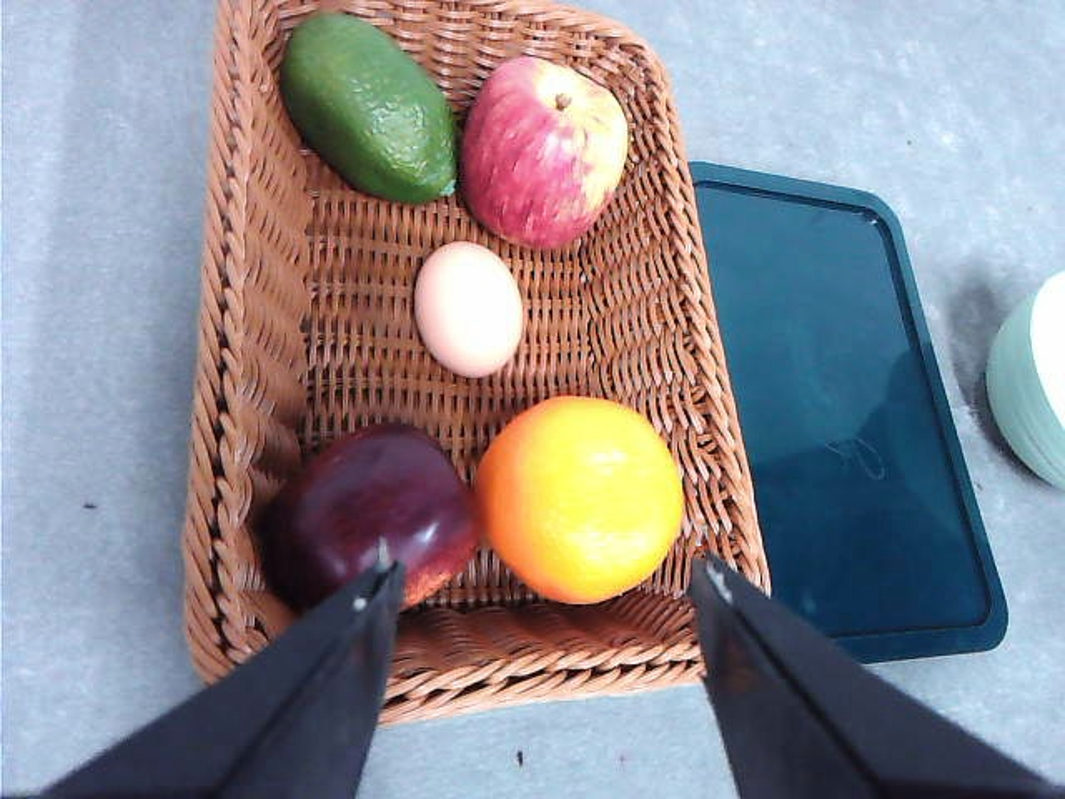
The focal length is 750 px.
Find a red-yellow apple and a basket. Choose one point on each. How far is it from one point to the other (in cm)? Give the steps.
Red-yellow apple: at (544, 140), depth ≈ 29.9 cm
Basket: at (312, 353), depth ≈ 30.3 cm
Offset in the image plane ≈ 12.6 cm
Depth offset = 30.3 - 29.9 = 0.4 cm
Straight-line distance = √(offset in the image plane² + depth offset²) = √(12.6² + 0.4²) = 12.6 cm
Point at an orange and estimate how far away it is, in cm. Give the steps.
Position in the image: (578, 478)
Edge pixels: (509, 424), (653, 569)
Size in the image = √((653 - 509)² + (569 - 424)²) = 204 px
Actual size ≈ 7.3 cm
Depth = focal length · actual size / size in the image = 750 · 7.3 / 204 = 26.8 cm
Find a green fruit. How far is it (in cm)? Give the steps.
Position in the image: (368, 109)
Edge pixels: (324, 160), (419, 66)
Size in the image = √((419 - 324)² + (160 - 66)²) = 134 px
Actual size ≈ 5.5 cm
Depth = focal length · actual size / size in the image = 750 · 5.5 / 134 = 30.8 cm
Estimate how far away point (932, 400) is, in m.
0.435
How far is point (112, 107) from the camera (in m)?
0.323
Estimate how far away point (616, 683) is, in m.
0.246
